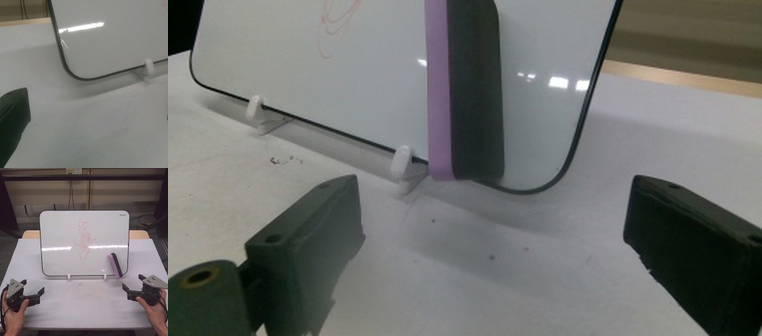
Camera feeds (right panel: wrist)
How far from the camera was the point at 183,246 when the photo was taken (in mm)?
189

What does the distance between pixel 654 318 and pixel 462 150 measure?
0.420ft

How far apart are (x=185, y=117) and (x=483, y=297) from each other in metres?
0.35

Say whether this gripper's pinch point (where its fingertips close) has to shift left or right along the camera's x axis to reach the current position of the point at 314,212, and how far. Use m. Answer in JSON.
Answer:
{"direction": "left", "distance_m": 0.045}

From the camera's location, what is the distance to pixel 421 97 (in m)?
0.21

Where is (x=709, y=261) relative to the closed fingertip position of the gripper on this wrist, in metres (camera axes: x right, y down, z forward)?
(0.047, 0.013, -0.044)

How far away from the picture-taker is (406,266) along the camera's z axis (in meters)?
0.18

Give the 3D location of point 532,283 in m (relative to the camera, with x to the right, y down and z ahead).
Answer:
(0.038, 0.063, 0.167)

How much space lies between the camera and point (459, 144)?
0.15 metres

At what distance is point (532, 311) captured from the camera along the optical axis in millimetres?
155

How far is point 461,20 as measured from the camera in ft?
0.49

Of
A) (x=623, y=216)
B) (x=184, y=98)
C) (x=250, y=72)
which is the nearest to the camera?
(x=623, y=216)

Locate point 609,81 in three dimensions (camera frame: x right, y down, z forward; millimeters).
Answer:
(166, -100, 347)

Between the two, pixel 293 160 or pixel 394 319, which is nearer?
pixel 394 319

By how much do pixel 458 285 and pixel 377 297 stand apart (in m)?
0.04

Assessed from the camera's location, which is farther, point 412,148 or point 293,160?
point 293,160

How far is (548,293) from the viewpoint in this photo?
0.532 ft

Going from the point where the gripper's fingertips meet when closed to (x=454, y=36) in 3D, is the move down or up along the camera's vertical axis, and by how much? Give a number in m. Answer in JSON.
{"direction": "up", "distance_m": 0.074}

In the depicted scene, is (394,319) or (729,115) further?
(729,115)

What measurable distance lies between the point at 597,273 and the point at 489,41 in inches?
5.71

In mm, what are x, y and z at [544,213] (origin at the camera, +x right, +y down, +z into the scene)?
(54, 30, 205)

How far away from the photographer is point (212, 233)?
19.7 cm

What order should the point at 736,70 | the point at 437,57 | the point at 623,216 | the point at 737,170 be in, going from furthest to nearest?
the point at 736,70 > the point at 737,170 > the point at 623,216 > the point at 437,57

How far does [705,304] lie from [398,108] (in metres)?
0.19

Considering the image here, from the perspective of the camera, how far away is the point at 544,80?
17.9 cm

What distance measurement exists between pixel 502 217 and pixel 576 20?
0.13 m

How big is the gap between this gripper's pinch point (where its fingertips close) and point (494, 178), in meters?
0.07
